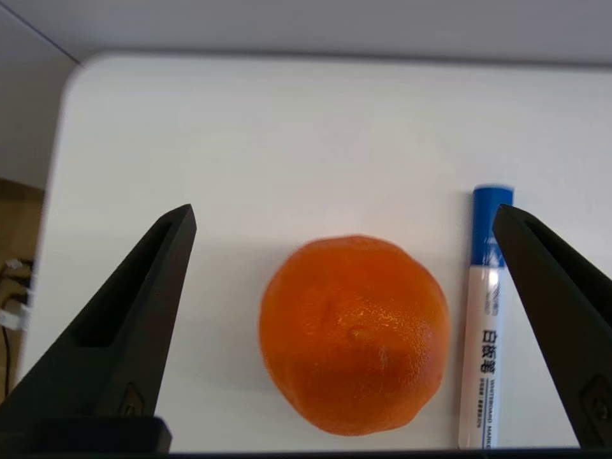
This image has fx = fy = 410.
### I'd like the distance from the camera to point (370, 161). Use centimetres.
21.9 cm

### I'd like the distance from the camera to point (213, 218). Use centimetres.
22.5 cm

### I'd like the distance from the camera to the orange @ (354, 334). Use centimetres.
13.6 cm

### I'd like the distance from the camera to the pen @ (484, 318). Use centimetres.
18.6 cm

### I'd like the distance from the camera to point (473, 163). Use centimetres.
21.1 cm

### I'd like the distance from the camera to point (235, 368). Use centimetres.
21.2 cm

